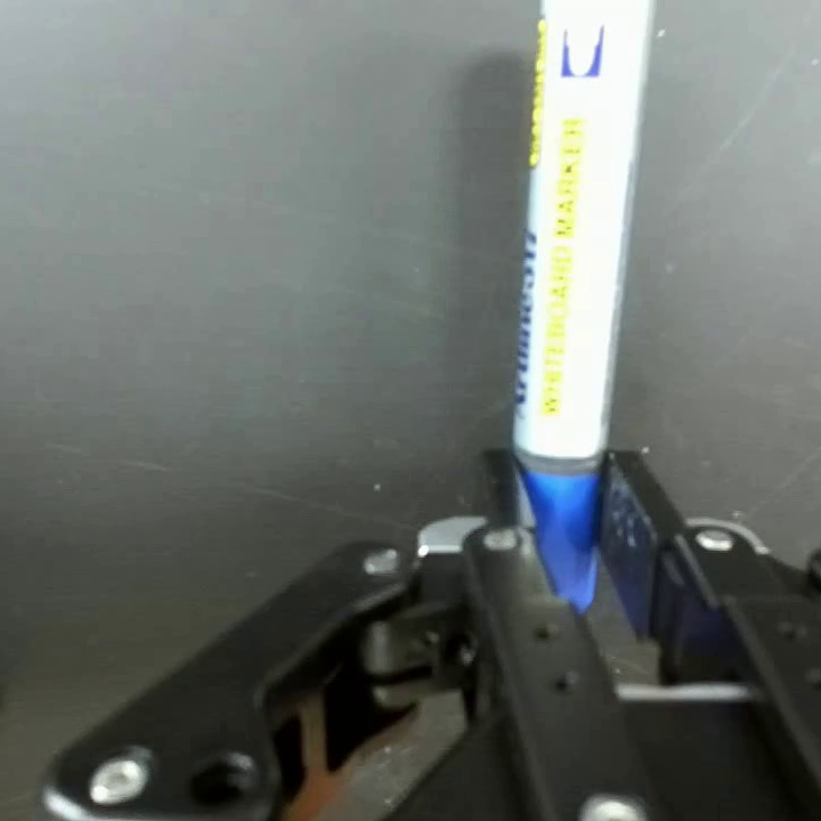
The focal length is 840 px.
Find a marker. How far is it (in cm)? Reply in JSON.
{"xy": [559, 323], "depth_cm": 14.9}
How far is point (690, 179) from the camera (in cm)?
18.7
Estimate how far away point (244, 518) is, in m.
0.204
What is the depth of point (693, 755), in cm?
8.7
